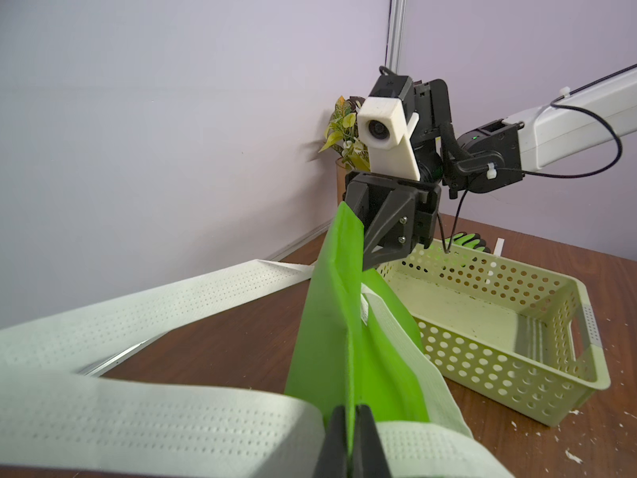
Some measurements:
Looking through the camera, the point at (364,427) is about 75 mm away.
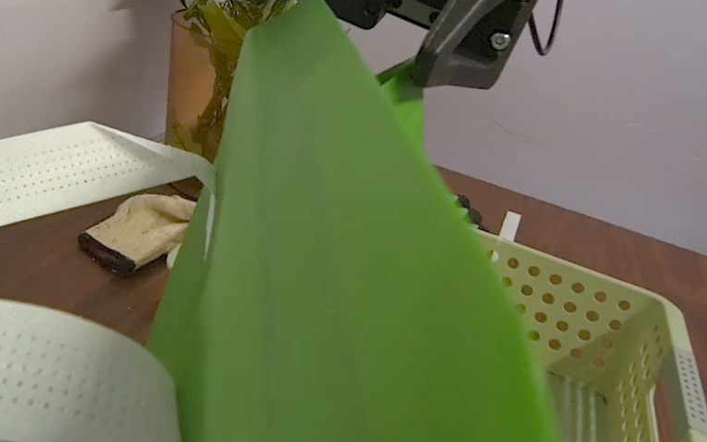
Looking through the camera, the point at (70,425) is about 86 mm away.
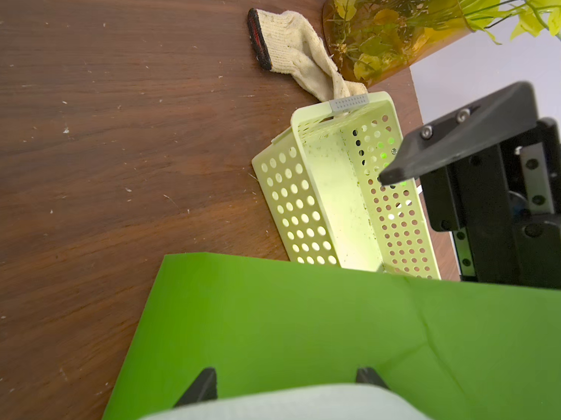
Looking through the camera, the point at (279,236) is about 301 mm away.
